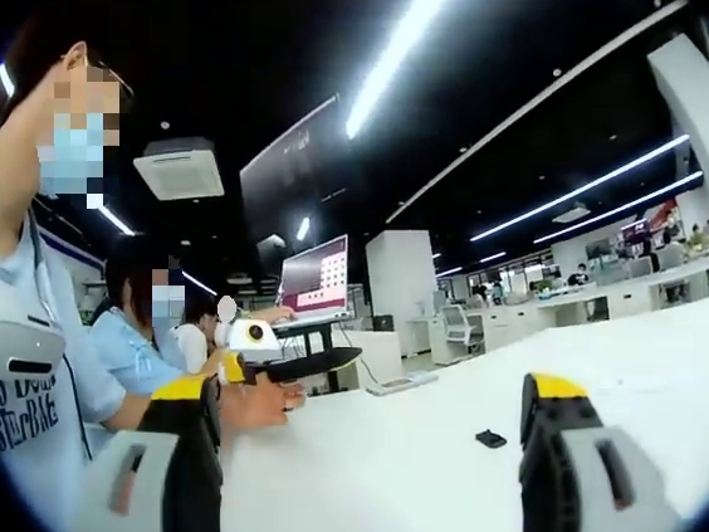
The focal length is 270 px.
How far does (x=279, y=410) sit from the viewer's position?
0.308 m

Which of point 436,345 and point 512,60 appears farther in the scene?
point 436,345

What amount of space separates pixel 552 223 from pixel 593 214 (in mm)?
1018

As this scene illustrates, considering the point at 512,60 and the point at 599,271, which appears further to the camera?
the point at 599,271

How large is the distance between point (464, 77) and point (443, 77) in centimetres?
19.3

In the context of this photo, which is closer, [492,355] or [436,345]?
[492,355]

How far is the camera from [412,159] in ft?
9.712

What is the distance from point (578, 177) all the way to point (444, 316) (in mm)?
3217

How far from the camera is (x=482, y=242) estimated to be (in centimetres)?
481.0

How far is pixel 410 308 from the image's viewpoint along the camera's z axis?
4.545 metres

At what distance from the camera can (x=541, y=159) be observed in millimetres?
2757

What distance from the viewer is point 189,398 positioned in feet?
0.270

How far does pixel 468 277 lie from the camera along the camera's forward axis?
15.911 feet

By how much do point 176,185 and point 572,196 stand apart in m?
6.090

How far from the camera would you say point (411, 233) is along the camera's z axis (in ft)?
16.340

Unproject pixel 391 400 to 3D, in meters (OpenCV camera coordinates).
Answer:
(0.067, 0.255, 0.455)

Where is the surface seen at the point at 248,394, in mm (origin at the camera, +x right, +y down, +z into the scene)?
(-140, 165, 297)
